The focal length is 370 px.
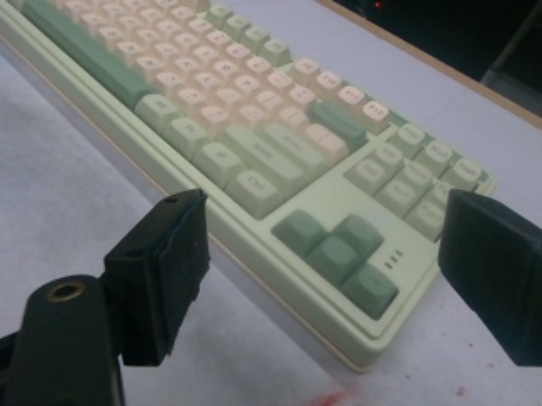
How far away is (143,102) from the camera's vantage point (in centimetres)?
19.0

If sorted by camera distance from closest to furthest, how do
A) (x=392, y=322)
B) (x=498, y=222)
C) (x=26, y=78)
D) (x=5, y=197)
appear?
(x=498, y=222), (x=392, y=322), (x=5, y=197), (x=26, y=78)

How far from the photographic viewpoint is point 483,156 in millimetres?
296

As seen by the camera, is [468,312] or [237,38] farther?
[237,38]

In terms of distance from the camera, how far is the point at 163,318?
7.1 centimetres

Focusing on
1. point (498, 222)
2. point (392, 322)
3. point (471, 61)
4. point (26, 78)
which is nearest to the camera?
point (498, 222)

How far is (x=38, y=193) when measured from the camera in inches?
6.77

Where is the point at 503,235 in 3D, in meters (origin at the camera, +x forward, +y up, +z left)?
(0.075, -0.007, -0.050)

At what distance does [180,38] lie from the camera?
0.789ft

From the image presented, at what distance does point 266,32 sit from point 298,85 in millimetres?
51

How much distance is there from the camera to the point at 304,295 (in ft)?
0.480

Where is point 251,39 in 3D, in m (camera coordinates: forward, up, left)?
(0.253, 0.113, 0.013)

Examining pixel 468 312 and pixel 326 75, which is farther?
pixel 326 75

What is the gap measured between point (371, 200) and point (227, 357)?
10.1 centimetres

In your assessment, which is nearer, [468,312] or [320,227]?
[320,227]

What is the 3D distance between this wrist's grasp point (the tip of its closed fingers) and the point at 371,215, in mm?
76

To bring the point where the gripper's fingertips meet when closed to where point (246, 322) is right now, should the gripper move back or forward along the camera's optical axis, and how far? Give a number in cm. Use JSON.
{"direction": "forward", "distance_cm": 4.3}

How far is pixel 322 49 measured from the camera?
14.28 inches

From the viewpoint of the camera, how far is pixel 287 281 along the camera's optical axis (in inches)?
5.89

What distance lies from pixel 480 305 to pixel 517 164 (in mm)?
277

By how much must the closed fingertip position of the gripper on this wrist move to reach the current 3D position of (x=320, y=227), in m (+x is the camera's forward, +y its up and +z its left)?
(0.049, -0.007, -0.007)

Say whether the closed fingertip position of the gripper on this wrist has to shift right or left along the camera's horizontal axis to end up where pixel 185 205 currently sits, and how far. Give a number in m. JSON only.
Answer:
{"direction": "left", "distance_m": 0.035}

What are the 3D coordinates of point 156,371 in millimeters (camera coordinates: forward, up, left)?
(132, -60, 41)

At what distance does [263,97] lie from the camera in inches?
8.48

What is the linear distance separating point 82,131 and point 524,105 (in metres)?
1.640

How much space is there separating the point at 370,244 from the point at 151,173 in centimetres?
11.1

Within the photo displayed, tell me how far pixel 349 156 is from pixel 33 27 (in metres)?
0.204
